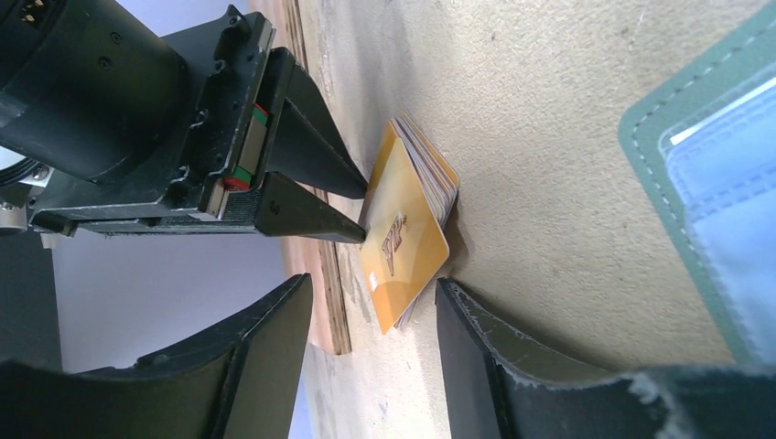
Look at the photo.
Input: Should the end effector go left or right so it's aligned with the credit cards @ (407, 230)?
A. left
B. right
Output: B.
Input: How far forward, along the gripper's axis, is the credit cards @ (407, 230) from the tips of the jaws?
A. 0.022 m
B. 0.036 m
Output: A.
